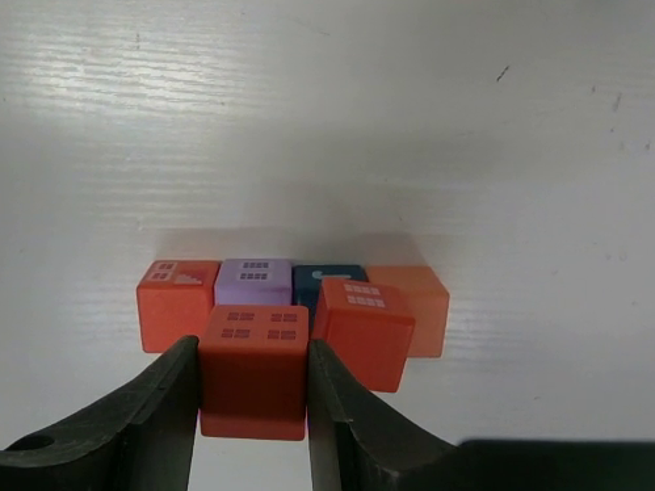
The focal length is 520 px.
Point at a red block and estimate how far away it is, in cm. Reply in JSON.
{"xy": [253, 390], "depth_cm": 13.8}
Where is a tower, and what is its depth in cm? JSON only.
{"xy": [366, 317], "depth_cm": 16.8}
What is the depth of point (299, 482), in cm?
27.0
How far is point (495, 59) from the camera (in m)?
0.19
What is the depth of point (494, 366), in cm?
24.2
